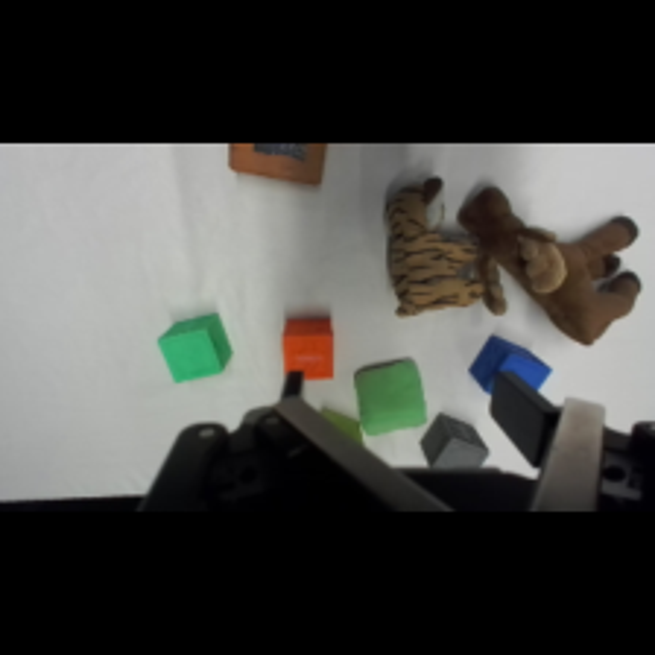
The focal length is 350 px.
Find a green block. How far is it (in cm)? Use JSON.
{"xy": [194, 349], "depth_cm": 38.4}
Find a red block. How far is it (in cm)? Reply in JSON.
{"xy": [308, 343], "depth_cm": 37.8}
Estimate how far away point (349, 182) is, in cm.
37.6
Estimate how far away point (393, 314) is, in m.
0.427
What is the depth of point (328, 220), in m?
0.389
